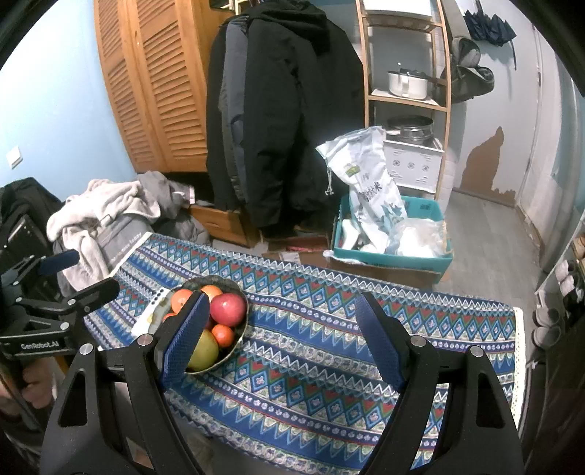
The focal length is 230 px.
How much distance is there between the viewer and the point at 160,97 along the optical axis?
2.322 ft

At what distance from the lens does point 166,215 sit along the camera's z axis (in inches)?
36.82

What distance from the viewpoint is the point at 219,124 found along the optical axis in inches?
25.16

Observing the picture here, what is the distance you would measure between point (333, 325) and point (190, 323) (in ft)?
1.24

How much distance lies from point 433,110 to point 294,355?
103.0 cm

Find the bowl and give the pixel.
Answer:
(239, 338)

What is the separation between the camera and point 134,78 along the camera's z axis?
65.9 centimetres

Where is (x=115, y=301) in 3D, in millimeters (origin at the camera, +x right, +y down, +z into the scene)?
(-498, 194, 514)

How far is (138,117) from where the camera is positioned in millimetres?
827

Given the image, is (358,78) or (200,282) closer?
(200,282)

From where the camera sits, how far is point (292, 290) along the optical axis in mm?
471

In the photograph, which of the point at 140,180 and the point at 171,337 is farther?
the point at 140,180

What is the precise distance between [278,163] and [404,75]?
53.0cm

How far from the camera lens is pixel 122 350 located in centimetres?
6.4

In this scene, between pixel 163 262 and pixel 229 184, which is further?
pixel 229 184

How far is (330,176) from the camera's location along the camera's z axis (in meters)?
0.58

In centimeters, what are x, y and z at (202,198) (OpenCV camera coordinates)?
(-44.6, -21.2, 118.2)

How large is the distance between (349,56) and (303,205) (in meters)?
0.62
